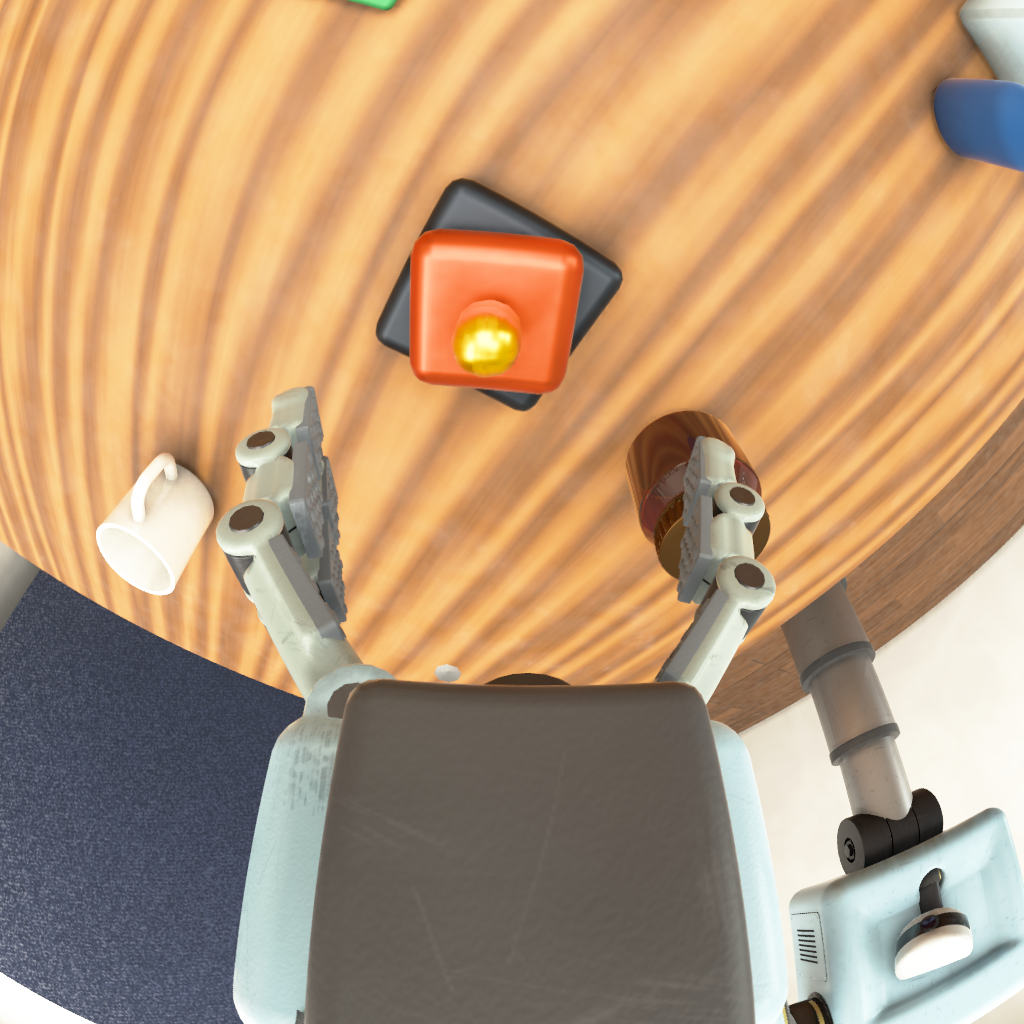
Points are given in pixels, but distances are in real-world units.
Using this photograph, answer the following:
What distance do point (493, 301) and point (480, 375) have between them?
36 millimetres

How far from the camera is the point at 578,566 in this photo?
15.83 inches

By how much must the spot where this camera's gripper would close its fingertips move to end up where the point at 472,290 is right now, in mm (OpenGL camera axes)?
(-18, 85, -58)

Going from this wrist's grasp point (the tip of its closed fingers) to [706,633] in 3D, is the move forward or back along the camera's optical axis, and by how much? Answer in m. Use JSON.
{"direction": "back", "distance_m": 0.060}

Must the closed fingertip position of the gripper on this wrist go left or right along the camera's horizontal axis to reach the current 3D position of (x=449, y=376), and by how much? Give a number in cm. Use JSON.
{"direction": "left", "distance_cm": 3.2}

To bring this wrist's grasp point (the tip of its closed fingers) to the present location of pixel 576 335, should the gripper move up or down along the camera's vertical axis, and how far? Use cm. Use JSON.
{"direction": "up", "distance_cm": 7.9}

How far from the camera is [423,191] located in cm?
20.9

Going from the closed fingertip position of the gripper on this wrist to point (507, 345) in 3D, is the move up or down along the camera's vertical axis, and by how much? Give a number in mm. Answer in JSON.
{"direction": "up", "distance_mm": 48}

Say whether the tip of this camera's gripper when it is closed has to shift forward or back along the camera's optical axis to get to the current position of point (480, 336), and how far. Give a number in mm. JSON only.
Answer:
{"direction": "forward", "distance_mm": 32}

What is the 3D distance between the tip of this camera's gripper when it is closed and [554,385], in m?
0.108

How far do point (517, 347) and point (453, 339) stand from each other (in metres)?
0.027

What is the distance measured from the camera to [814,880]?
158.6 cm

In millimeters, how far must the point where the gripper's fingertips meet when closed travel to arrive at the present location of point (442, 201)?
152

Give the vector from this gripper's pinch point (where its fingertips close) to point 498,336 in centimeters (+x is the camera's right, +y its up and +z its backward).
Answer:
(-0.5, 5.0, -3.2)

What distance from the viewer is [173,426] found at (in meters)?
0.307

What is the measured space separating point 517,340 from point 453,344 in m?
0.027

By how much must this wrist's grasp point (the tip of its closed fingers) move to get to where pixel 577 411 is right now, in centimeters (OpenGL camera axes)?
(4.4, 4.7, -15.7)

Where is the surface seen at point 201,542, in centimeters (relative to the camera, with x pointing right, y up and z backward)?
(-31.3, -3.1, -39.7)

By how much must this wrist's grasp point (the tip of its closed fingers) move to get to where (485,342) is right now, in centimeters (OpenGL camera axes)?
(-1.0, 4.8, -3.2)

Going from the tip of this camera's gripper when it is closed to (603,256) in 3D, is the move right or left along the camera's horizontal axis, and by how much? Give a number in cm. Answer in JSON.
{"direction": "right", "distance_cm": 5.0}
